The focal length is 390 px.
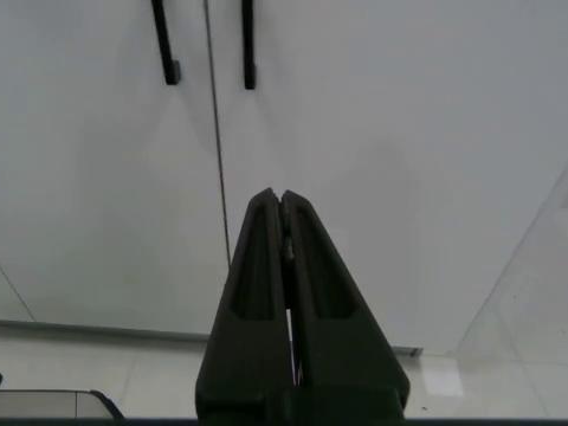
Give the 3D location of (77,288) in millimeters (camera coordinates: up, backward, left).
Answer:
(-127, -624, 346)

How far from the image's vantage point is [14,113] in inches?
16.51

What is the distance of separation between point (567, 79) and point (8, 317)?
35.66 inches

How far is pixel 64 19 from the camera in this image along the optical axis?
357 mm

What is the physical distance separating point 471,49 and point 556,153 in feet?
0.54

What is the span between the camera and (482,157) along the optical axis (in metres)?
0.44

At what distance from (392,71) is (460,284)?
0.35 meters

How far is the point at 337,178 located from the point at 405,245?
0.15 meters

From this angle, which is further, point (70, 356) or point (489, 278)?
point (70, 356)

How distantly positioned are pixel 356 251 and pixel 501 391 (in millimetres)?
449

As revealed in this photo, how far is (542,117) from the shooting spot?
1.350ft

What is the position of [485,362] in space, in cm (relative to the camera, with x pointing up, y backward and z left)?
(-29.1, -77.8, -39.0)

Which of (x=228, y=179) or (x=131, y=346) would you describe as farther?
(x=131, y=346)

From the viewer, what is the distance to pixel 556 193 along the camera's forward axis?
0.47 m

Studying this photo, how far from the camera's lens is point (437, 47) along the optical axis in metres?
0.37

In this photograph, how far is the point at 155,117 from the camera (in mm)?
422

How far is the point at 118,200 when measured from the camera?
49.9cm

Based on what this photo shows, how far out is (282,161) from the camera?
450 millimetres

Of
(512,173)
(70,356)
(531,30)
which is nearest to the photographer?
(531,30)

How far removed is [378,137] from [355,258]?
0.19 metres

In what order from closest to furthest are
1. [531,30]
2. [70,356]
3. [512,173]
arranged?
[531,30] → [512,173] → [70,356]

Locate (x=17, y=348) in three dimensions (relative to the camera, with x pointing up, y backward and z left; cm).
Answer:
(-27.9, -75.1, 54.8)
